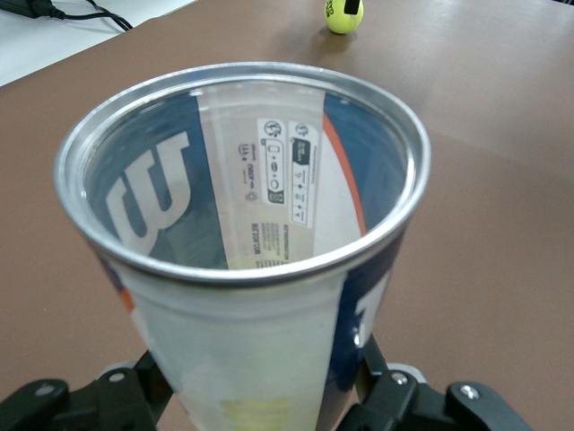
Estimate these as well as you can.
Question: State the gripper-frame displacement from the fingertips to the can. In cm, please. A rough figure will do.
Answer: left by 0; up by 4; forward by 2

